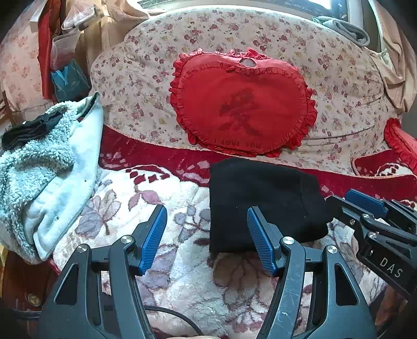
Question: checking depth order, the floral quilt at pixel (x=146, y=86) or the black pants at pixel (x=263, y=201) nearer the camera?
Answer: The black pants

Question: The red heart-shaped pillow at pixel (x=242, y=104) is less than 85cm from camera, true?
Answer: Yes

Question: From the camera's point of view, which is nearer: the spot at (x=124, y=194) or the spot at (x=190, y=296)?
Answer: The spot at (x=190, y=296)

Question: Kindly provide the distance between the black pants at pixel (x=263, y=201) and the floral quilt at pixel (x=146, y=86).
Answer: 56.7cm

Question: How much distance separates the camera from the spot at (x=194, y=129)?
Answer: 46.0cm

Question: What is the distance between the camera and the spot at (x=102, y=97)?
Answer: 59.7cm

Question: quick q: the spot at (x=161, y=36) under 20cm from the cam?
Answer: No

Question: Looking at this photo, what's the depth of the spot at (x=194, y=83)?
Answer: 38.4cm

